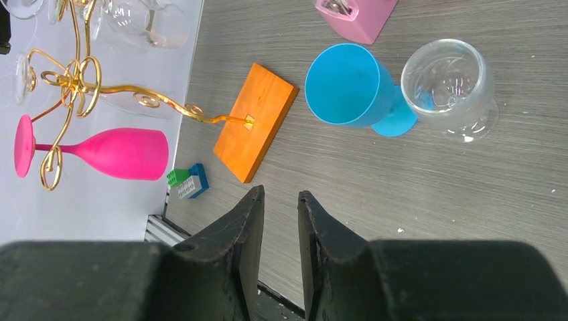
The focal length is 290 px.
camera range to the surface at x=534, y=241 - 32 centimeters
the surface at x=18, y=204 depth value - 59 centimeters
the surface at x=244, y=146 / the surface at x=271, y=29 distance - 24 centimeters
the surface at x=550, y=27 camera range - 32 centimeters
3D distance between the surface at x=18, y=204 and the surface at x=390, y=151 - 73 centimeters
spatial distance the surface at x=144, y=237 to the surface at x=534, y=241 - 86 centimeters
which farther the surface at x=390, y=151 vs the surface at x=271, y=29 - the surface at x=271, y=29
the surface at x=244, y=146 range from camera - 58 centimeters
